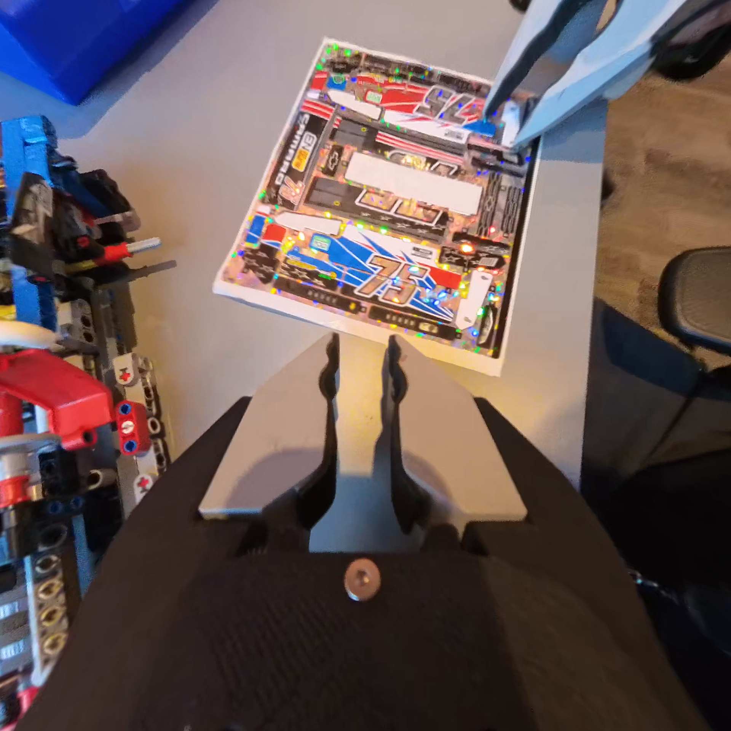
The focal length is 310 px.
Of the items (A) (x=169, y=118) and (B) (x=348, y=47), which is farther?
(B) (x=348, y=47)

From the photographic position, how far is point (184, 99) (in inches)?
7.75

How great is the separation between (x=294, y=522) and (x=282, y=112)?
23.9 centimetres

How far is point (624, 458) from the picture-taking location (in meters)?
0.237

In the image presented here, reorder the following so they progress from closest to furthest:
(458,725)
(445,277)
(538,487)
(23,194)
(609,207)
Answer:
1. (458,725)
2. (538,487)
3. (23,194)
4. (445,277)
5. (609,207)

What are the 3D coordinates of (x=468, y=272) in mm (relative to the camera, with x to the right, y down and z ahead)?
(59, -53, 176)

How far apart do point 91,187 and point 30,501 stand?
5.58 inches

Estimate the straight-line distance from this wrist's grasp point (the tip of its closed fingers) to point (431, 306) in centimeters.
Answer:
4.5

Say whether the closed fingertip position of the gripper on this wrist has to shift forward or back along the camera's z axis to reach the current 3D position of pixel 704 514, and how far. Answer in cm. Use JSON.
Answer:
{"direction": "forward", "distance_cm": 2.7}

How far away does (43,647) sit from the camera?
0.320ft

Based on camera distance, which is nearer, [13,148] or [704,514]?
[13,148]

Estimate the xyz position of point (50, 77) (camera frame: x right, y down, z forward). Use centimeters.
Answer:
(-16.8, -15.4, 16.4)

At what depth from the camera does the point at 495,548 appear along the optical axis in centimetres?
5.8

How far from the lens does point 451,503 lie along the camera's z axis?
65mm

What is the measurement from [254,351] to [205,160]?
0.127 metres

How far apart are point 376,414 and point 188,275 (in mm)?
128

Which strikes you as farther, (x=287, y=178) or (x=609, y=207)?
(x=609, y=207)

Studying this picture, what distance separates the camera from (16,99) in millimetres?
192

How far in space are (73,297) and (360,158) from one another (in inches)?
6.82

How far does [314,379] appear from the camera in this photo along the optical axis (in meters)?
0.101

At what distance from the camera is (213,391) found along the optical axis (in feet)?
0.508

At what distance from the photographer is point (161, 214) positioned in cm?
17.7

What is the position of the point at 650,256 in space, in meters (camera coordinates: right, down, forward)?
(0.897, -0.343, 0.964)

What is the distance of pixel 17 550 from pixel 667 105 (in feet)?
6.114

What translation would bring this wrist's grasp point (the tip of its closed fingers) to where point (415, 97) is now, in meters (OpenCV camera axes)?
(0.034, -0.164, 0.052)

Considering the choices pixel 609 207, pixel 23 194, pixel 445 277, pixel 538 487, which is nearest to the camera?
pixel 538 487

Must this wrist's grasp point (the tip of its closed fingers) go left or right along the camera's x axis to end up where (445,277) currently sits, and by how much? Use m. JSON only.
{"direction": "right", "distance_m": 0.046}
